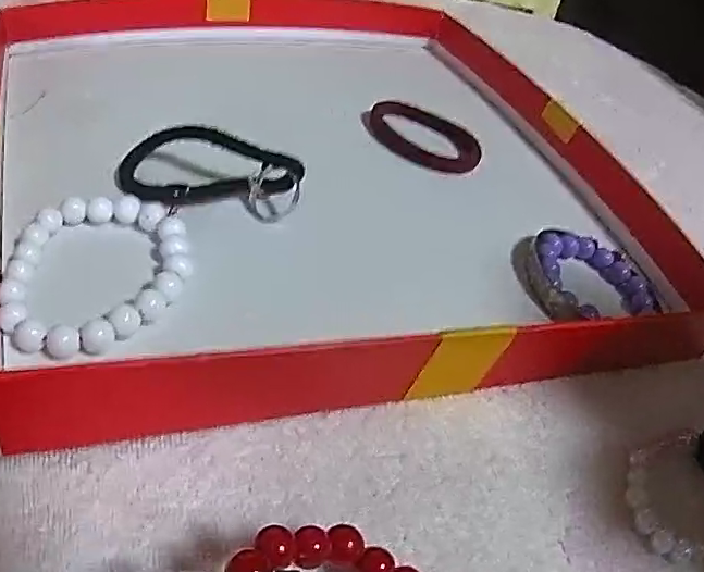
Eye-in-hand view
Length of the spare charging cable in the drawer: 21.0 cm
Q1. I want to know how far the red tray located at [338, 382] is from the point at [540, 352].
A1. 66 millimetres

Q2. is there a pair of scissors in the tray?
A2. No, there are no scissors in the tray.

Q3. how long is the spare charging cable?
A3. 21.0 cm

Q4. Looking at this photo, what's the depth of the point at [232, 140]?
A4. 232 millimetres

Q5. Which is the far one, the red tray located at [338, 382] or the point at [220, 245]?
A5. The point at [220, 245]

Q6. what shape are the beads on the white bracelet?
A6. The white beads are round, like little balls.

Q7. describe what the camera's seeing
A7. A shallow red-sided tray with yellow patches sits on a pale fuzzy cloth, holding white and purple beaded bracelets, a black loop with a metal ring and a dark red band, with more beaded bracelets outside it.

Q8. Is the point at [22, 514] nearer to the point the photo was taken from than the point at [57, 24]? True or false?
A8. True

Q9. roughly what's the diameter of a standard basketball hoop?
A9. About 45 cm (18 inches)

